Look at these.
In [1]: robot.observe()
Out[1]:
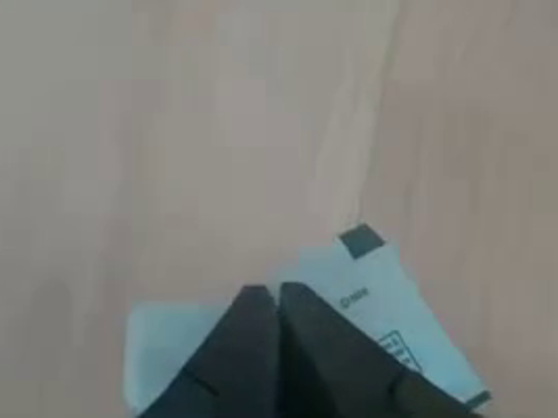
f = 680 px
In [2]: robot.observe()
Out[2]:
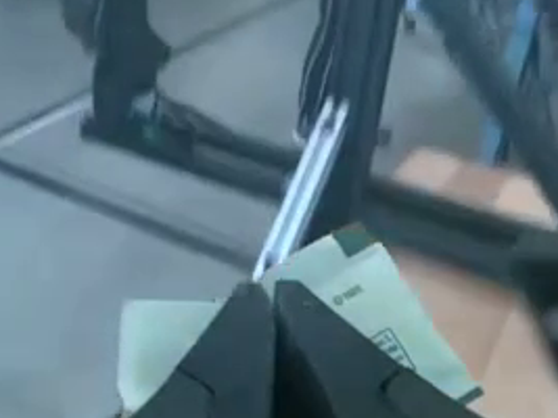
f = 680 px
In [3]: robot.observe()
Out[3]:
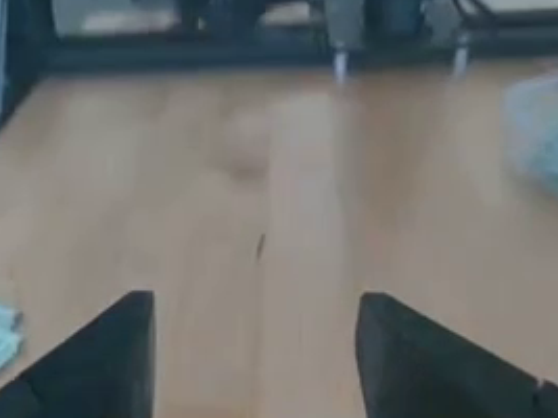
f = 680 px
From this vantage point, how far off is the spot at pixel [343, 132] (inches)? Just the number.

21.5

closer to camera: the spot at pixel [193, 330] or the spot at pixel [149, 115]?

spot at pixel [193, 330]

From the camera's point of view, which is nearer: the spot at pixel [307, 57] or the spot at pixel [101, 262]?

spot at pixel [101, 262]

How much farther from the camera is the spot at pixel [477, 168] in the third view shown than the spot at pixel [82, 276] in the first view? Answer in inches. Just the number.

14.2

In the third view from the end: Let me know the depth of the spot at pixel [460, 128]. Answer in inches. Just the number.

5.8

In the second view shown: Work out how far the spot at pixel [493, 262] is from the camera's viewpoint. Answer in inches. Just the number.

21.4

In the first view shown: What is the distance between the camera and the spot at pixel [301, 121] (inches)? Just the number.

5.7

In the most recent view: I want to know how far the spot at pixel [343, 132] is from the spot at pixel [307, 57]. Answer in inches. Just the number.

5.6

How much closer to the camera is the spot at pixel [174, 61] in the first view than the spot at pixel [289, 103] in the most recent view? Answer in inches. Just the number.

17.8

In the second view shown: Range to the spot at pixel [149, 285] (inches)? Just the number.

73.1

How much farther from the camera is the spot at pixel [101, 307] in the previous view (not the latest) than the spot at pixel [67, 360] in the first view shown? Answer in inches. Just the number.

64.0

